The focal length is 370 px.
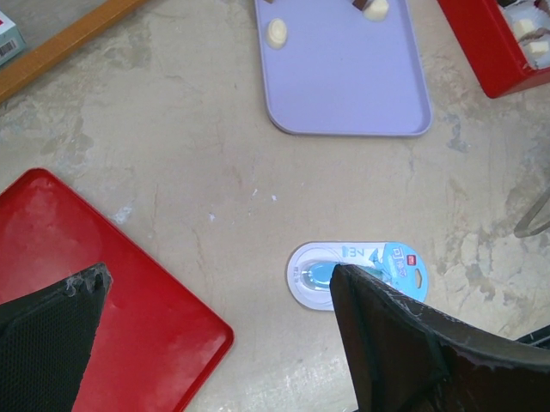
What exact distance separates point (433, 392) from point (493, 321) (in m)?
0.44

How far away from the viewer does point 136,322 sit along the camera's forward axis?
0.33 metres

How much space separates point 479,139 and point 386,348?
49.0 cm

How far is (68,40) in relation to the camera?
35.4 centimetres

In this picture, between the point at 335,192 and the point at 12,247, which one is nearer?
the point at 12,247

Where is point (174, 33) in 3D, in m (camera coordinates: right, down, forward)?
(-0.114, -0.197, 0.413)

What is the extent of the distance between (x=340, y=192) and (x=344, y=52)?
7.35 inches

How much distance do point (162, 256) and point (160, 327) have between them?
66 mm

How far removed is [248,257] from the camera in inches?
14.78

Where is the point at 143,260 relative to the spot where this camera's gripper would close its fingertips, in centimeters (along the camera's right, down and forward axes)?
(-10.6, 2.5, 19.2)

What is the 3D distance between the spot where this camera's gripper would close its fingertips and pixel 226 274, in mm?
223

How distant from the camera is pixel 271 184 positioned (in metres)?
0.40

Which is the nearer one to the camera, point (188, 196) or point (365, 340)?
point (365, 340)

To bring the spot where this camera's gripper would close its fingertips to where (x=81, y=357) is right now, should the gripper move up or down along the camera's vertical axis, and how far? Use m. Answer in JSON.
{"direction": "down", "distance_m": 0.024}

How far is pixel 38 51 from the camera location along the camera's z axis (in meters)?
0.34

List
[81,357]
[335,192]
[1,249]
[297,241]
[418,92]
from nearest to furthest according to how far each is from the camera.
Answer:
[81,357], [1,249], [297,241], [335,192], [418,92]

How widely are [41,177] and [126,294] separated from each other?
0.14 metres

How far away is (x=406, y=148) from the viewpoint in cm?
47.2

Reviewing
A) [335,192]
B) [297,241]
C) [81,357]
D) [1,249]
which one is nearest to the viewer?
[81,357]

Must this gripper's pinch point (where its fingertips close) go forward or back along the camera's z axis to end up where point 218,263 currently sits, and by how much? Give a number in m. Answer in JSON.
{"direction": "forward", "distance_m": 0.218}

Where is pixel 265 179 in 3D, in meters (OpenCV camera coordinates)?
(-0.012, -0.028, 0.402)

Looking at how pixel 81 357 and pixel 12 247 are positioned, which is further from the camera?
pixel 12 247

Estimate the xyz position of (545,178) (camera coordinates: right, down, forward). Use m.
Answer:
(0.370, -0.037, 0.533)

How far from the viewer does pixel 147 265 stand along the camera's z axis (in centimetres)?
33.9

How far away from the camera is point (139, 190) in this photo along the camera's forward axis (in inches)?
14.06

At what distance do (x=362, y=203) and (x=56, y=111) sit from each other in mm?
340

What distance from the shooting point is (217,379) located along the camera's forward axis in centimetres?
33.8
